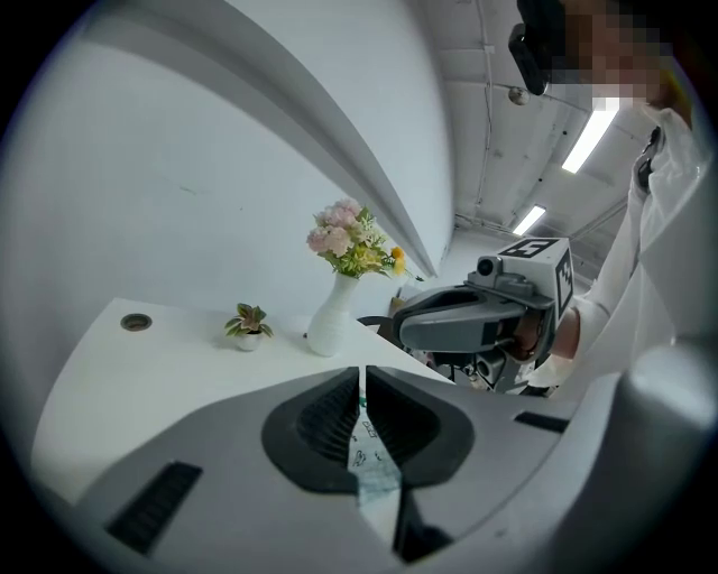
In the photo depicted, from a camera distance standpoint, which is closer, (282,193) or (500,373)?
(500,373)

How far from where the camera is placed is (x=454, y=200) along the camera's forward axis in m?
3.324

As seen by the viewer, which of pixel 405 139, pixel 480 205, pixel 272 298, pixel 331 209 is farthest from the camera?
pixel 480 205

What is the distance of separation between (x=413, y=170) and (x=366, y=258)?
1042mm

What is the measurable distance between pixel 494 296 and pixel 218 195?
2.092 feet

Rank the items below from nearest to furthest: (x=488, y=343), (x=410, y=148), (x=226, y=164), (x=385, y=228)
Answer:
(x=488, y=343) < (x=226, y=164) < (x=410, y=148) < (x=385, y=228)

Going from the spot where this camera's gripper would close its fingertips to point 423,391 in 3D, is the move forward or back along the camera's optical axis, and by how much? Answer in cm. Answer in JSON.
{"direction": "back", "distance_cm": 4.0}

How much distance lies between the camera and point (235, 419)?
1.81 inches

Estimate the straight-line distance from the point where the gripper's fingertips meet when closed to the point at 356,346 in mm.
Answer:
409

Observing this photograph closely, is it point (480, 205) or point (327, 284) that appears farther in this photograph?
point (480, 205)

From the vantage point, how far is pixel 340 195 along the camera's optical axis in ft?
2.498

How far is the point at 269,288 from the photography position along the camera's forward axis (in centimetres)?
63.6

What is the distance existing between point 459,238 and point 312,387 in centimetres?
554.2

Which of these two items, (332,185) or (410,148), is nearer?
(332,185)

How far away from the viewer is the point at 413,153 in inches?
35.85

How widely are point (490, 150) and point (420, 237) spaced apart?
76.42 inches

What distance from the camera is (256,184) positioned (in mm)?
444

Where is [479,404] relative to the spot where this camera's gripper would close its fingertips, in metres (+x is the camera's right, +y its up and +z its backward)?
(0.042, 0.004, 0.056)

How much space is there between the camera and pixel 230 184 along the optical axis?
38.0 centimetres

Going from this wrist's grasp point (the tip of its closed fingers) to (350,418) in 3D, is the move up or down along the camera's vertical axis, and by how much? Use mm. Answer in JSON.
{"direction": "down", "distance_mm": 28}

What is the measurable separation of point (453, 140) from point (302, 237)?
2.693 m

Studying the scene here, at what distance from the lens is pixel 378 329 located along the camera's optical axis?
1.442 metres

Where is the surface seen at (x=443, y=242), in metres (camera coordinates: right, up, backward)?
(1.759, 0.933, -3.313)

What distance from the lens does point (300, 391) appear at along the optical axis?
0.235ft

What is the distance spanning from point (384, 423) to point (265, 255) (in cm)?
64.2

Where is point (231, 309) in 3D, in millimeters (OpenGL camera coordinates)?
(-461, -84, -518)

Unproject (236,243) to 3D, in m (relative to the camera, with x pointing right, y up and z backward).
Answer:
(-0.403, 0.139, -0.468)
